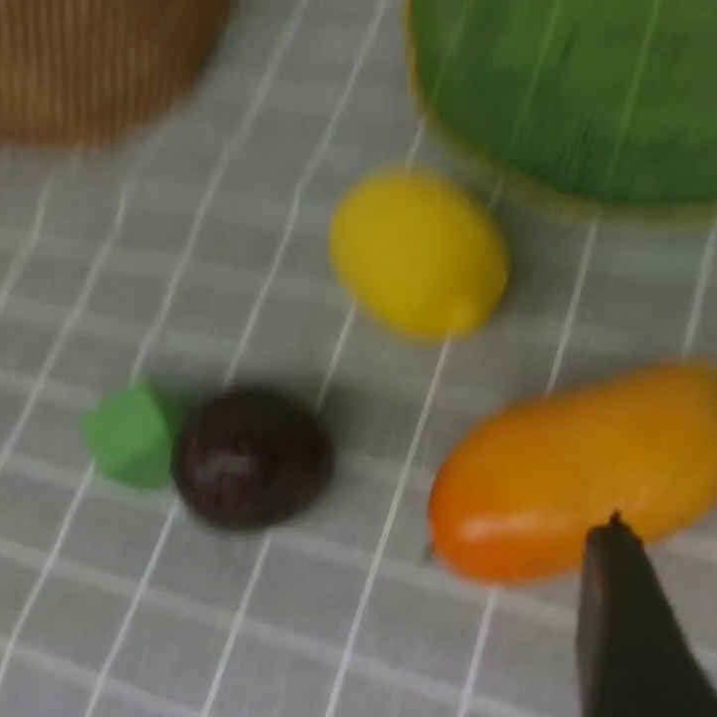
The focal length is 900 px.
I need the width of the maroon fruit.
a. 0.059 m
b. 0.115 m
a.
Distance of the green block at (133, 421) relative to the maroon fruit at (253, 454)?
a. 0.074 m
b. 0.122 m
a.
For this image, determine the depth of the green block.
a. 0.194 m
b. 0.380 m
b.
